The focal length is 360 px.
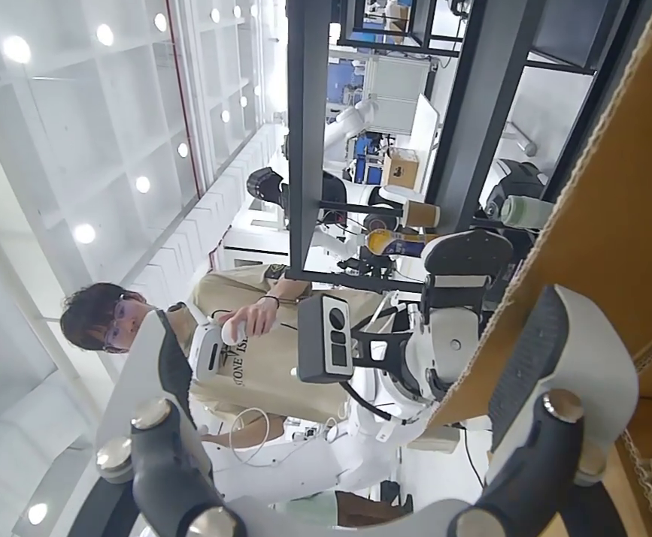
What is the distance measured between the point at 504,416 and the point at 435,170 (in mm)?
863

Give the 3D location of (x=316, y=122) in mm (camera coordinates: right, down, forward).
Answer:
(-27, -283, 747)

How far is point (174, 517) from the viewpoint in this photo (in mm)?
62

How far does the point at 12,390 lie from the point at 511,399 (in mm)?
4921

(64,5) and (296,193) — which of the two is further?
(64,5)

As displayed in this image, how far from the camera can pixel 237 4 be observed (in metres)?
5.303

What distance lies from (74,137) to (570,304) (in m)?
5.047

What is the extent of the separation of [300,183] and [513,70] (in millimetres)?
401

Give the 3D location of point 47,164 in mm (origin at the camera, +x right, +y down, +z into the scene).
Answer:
(-2776, -998, 3789)

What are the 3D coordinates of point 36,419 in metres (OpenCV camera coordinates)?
(-2.807, 1.484, 3.630)

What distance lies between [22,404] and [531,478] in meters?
4.796

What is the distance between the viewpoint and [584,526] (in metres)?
0.066

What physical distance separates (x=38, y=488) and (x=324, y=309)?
15.966 feet

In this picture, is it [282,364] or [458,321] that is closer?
[458,321]

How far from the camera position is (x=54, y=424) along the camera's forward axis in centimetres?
382.6

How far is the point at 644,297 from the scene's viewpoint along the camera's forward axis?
0.434 feet

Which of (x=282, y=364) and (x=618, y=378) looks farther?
(x=282, y=364)

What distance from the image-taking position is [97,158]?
4385 mm

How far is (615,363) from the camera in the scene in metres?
0.071

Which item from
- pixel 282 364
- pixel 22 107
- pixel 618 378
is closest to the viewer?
pixel 618 378

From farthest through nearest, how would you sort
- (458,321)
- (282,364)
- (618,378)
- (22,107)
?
(22,107)
(282,364)
(458,321)
(618,378)

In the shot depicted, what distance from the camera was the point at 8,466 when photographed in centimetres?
332.3

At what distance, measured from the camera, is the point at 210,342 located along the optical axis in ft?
2.969
